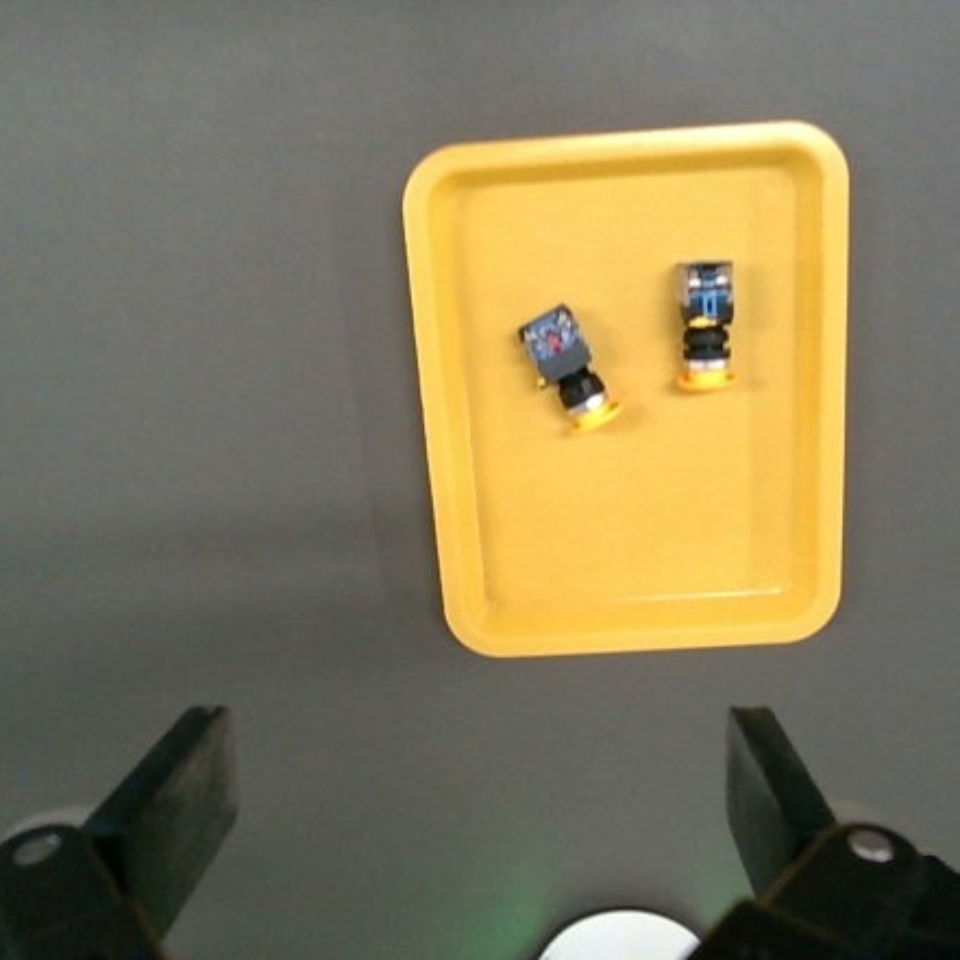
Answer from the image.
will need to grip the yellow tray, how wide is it I'd put it at 267 mm.
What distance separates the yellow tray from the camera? Estimated at 577 mm.
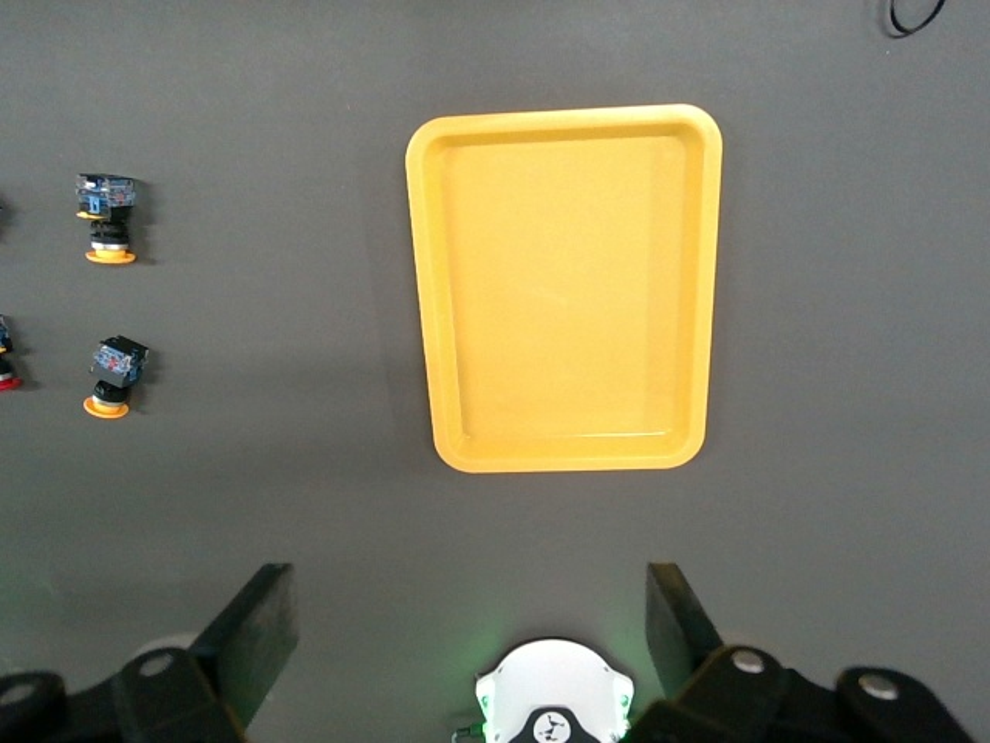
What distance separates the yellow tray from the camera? Estimated at 561 mm.
